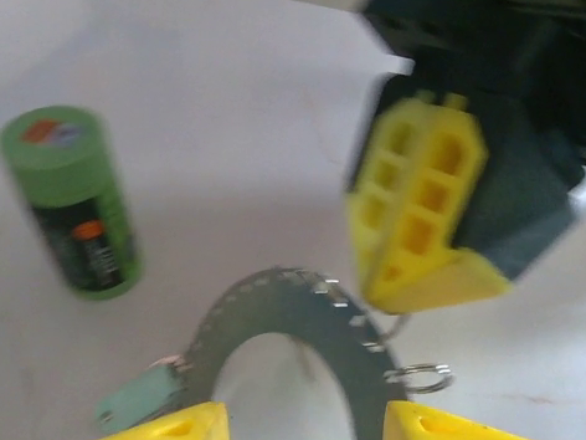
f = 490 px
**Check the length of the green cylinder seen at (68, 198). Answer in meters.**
0.113 m end to end.

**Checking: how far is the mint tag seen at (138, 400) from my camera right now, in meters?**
0.261 m.

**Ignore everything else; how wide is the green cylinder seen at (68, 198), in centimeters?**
roughly 4.4 cm

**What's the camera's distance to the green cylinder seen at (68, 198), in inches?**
It's roughly 9.2 in from the lens.

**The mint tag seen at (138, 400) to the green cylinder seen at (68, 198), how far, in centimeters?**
About 11.2 cm, straight-line.

